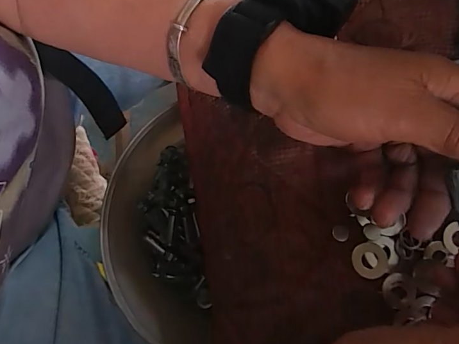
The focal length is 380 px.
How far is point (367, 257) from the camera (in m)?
0.237
